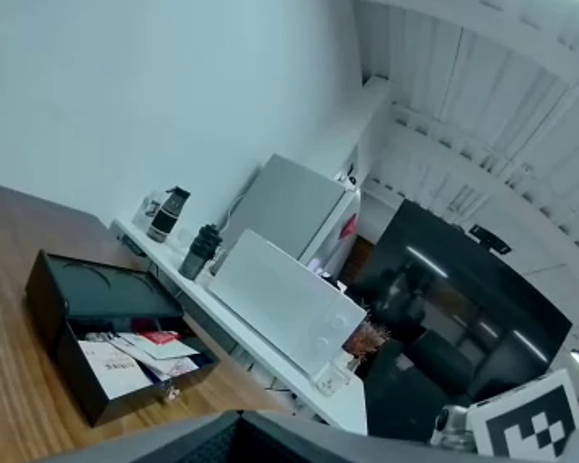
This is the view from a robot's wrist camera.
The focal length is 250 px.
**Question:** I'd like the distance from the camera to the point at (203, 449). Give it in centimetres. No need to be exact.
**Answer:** 6 cm

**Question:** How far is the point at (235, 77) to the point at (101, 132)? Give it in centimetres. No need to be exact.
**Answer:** 66 cm

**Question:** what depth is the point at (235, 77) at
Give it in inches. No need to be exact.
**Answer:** 43 in

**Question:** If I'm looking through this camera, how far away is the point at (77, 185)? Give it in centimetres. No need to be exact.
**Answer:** 70 cm

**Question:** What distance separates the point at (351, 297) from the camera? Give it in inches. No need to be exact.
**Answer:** 53 in

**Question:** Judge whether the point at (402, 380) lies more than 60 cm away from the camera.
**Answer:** yes

